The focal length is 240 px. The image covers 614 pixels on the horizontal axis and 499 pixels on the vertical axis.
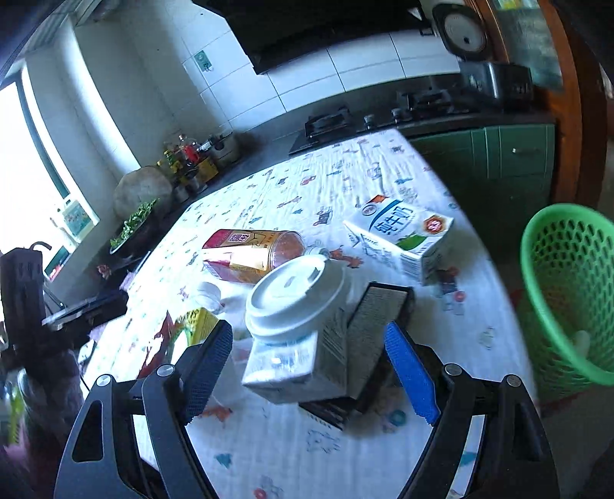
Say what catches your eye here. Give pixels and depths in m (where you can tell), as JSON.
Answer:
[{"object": "white-lidded cup", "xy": [295, 298], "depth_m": 0.156}, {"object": "carton", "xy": [295, 364], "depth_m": 0.135}, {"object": "green basket", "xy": [568, 291]}]

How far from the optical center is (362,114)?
2.922 ft

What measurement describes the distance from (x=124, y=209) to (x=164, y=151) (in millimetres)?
387

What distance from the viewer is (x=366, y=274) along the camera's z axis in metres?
0.248

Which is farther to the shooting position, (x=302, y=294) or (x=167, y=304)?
(x=167, y=304)

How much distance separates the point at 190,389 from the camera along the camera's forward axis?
0.067m

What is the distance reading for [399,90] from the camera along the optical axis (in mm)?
872

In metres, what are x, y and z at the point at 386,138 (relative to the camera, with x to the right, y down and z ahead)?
(0.208, -0.317, 0.527)

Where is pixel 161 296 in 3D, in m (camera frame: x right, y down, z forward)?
(-0.293, 0.071, 0.411)

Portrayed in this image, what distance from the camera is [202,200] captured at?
31.76 inches

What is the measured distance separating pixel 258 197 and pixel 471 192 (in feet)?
2.455

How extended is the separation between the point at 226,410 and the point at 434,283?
237 mm

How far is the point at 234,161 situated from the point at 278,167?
58.4cm

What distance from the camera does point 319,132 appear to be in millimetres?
841

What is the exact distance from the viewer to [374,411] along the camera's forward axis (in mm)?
146

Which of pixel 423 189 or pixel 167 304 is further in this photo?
pixel 167 304

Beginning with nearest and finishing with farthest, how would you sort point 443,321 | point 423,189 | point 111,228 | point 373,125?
point 443,321
point 423,189
point 373,125
point 111,228

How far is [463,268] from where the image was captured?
0.197 meters
